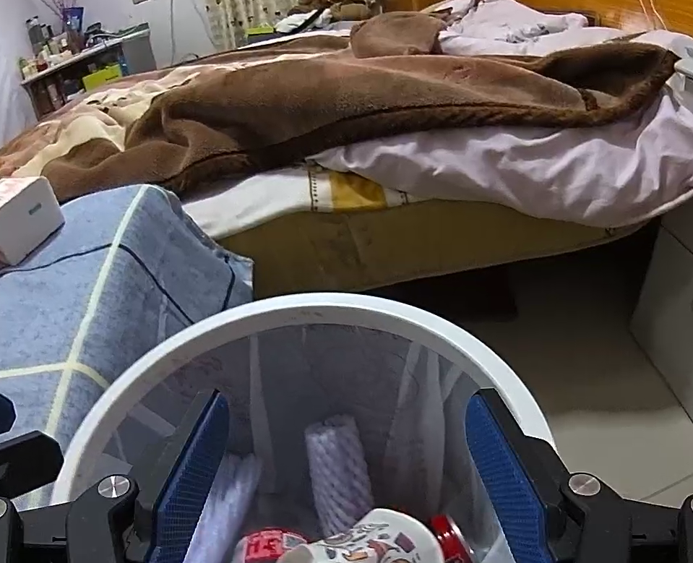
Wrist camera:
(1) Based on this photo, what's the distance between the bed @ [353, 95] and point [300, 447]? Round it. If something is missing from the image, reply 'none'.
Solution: 49 cm
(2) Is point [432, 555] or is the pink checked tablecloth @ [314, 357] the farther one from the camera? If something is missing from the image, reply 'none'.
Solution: none
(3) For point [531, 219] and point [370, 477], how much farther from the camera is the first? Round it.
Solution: 35 cm
